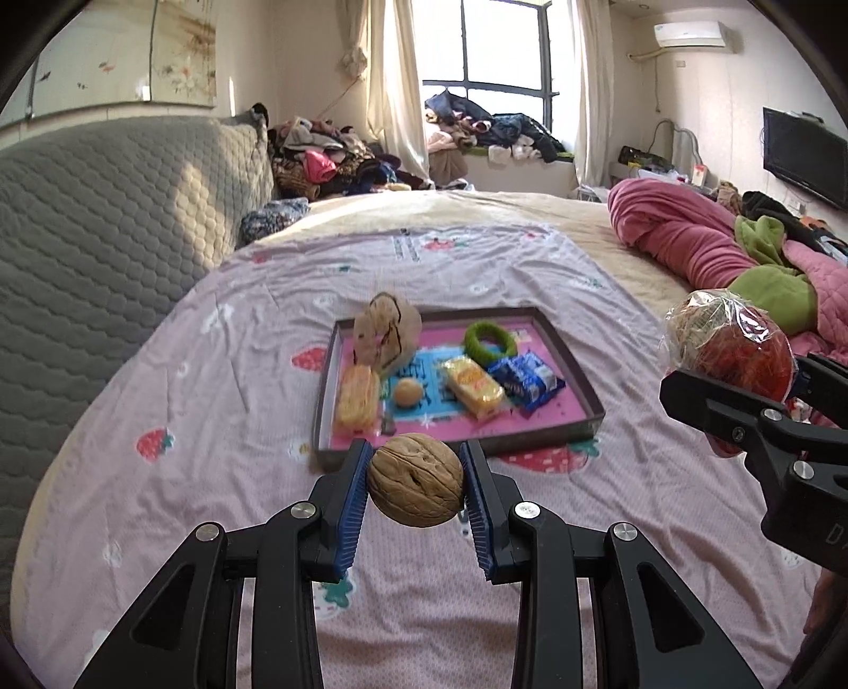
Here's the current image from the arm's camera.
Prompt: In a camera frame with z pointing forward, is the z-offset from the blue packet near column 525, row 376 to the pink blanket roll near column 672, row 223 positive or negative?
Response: positive

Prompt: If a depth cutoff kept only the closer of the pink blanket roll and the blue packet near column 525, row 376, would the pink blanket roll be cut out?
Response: yes

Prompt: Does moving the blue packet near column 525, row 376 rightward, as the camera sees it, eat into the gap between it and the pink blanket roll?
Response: yes

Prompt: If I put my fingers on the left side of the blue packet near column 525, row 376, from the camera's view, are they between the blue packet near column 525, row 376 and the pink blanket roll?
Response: no

